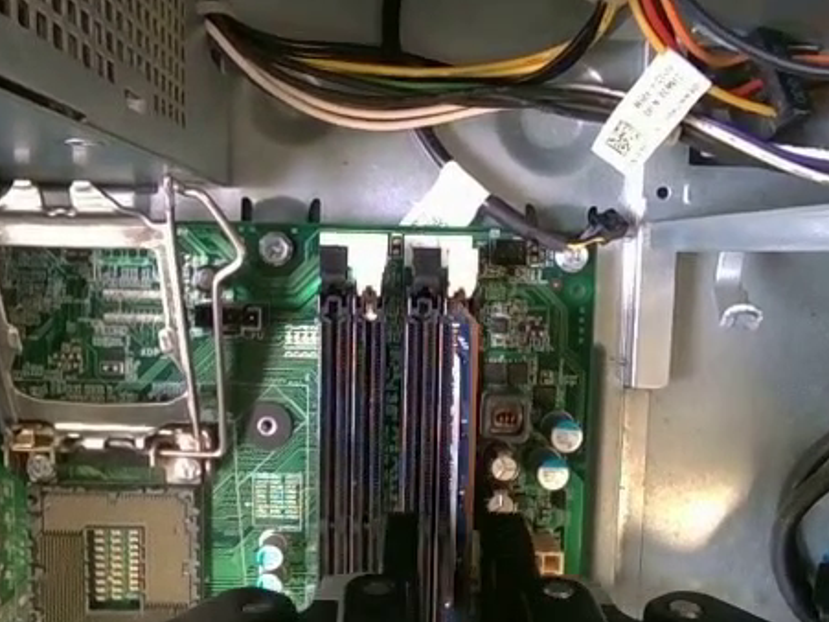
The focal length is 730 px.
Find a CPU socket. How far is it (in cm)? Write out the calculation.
Pixel: (111, 558)
Endpoints: (37, 566), (197, 566)
Span in the image = 197 − 37 = 160 px
Physical span ≈ 4.0 cm
Depth = focal length × physical span / span in the image = 730 × 4.0 / 160 = 18.2 cm
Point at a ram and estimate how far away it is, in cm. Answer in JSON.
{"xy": [460, 420], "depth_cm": 16.3}
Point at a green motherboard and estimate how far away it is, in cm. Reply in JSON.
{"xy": [265, 346], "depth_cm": 17.9}
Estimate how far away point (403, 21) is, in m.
0.182
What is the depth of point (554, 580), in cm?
12.1
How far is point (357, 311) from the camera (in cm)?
17.0
